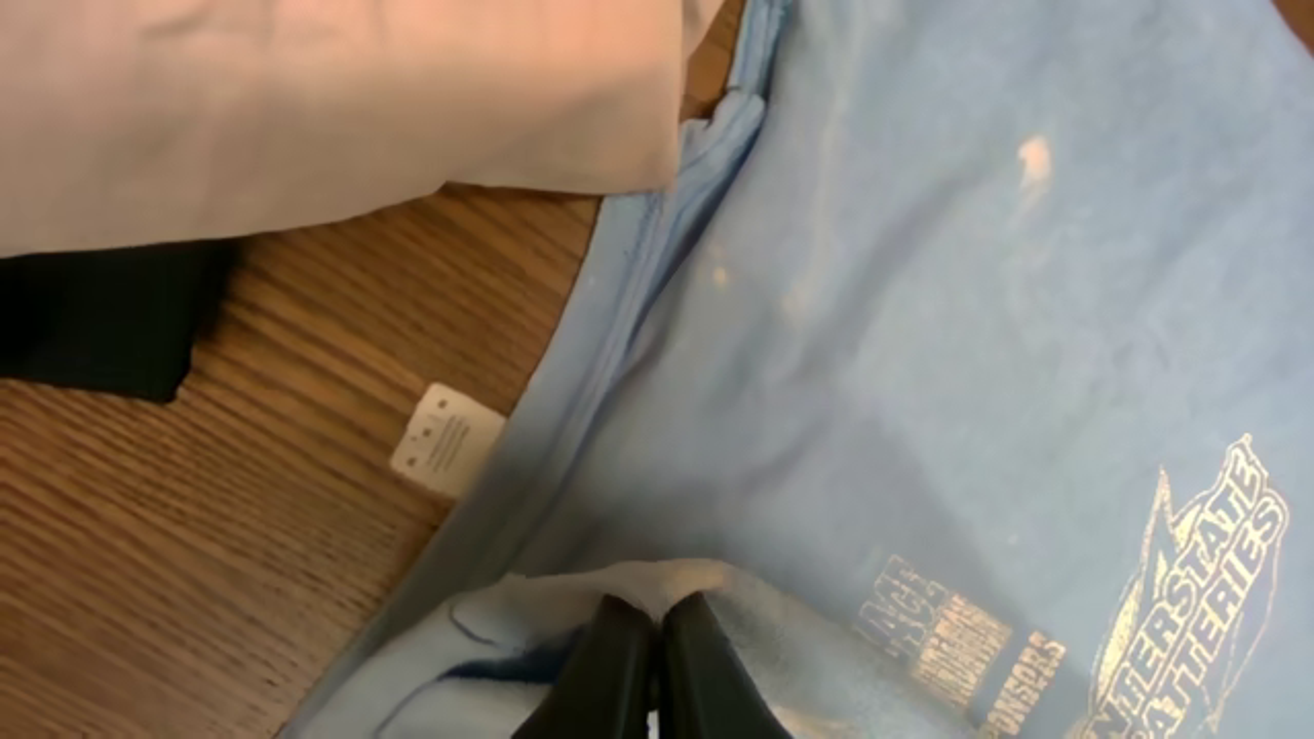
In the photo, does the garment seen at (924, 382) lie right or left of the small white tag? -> right
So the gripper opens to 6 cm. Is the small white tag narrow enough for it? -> Yes.
